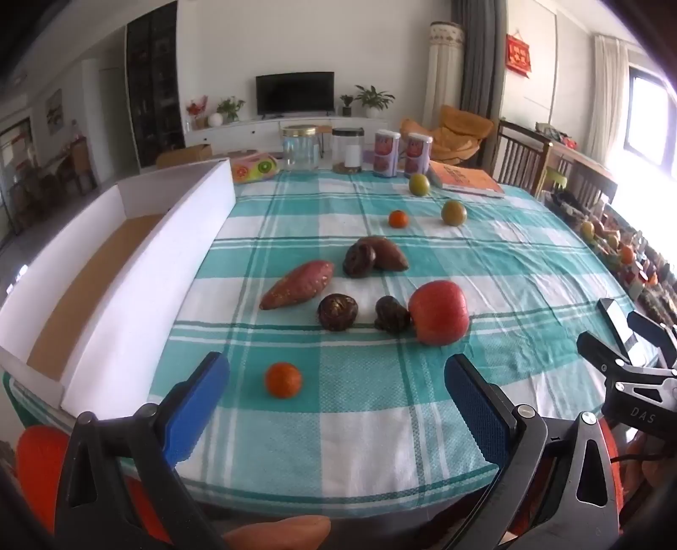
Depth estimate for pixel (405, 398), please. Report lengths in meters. About 0.215 m.
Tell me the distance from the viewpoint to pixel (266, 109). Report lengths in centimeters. That's 245.5 cm.
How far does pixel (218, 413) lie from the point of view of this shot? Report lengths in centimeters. I'd estimate 19.9 cm.
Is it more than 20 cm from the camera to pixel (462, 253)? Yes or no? yes
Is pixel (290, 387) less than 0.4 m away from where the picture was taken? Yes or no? yes
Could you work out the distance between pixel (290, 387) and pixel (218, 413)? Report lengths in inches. It's about 3.0 in.
